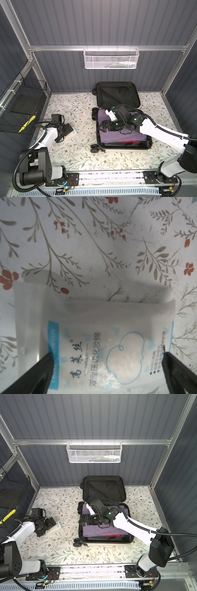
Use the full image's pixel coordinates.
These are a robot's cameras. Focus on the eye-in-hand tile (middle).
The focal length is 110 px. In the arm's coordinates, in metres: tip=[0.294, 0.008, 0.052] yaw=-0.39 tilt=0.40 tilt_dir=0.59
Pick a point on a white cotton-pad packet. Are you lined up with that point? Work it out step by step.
White cotton-pad packet: pixel (104, 330)
Spot straight below the gripper: (106, 355)
Gap right in the image ~ -0.001 m
Gap up in the image ~ 0.021 m
Image right, in the arm's axes = (cos(yaw), sin(yaw)) = (cos(-0.39), sin(-0.39)) = (0.925, -0.380)
Image up, in the arm's axes = (-sin(yaw), cos(yaw)) = (0.380, 0.925)
Move = gap right * image right + gap up * image up = -0.001 * (0.925, -0.380) + 0.021 * (0.380, 0.925) = (0.007, 0.020) m
Target = tip + move = (0.294, 0.008) + (0.007, 0.020) = (0.301, 0.028) m
Distance to move = sqrt(0.007**2 + 0.020**2) = 0.021 m
Lined up (within 0.02 m)? 0.021 >= 0.02, so no
